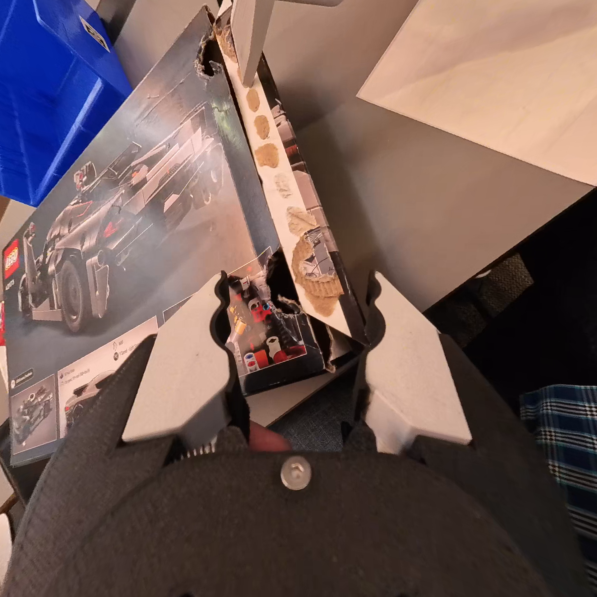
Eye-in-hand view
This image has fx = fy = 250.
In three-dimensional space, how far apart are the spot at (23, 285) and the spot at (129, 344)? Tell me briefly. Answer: 214 mm
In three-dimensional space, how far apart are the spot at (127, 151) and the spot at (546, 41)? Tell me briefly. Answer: 293 mm
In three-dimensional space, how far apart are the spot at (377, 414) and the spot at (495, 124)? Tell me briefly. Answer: 186 mm
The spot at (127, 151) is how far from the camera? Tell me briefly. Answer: It's about 209 mm away.
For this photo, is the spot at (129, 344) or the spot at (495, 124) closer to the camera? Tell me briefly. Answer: The spot at (495, 124).
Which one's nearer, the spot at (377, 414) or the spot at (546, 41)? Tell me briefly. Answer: The spot at (377, 414), by the look of it.
